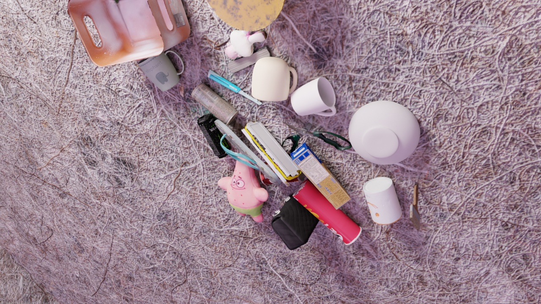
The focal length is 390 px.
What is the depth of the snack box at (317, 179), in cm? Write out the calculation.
Edge pixels: (296, 148), (344, 204)
Physical size ≈ 20.4 cm
Size in pixels = √((344 − 296)² + (204 − 148)²) = 74 px
Depth = focal length × physical size / size in pixels = 390 × 20.4 / 74 = 107.5 cm
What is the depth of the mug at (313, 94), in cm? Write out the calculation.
Edge pixels: (290, 97), (335, 97)
Physical size ≈ 11.5 cm
Size in pixels = 335 − 290 = 45 px
Depth = focal length × physical size / size in pixels = 390 × 11.5 / 45 = 99.7 cm
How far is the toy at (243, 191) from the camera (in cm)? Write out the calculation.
Edge pixels: (232, 173), (263, 221)
Physical size ≈ 17.6 cm
Size in pixels = √((263 − 232)² + (221 − 173)²) = 57 px
Depth = focal length × physical size / size in pixels = 390 × 17.6 / 57 = 120.4 cm
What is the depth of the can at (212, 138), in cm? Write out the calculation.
Edge pixels: (204, 115), (226, 156)
Physical size ≈ 14.3 cm
Size in pixels = √((226 − 204)² + (156 − 115)²) = 47 px
Depth = focal length × physical size / size in pixels = 390 × 14.3 / 47 = 118.7 cm
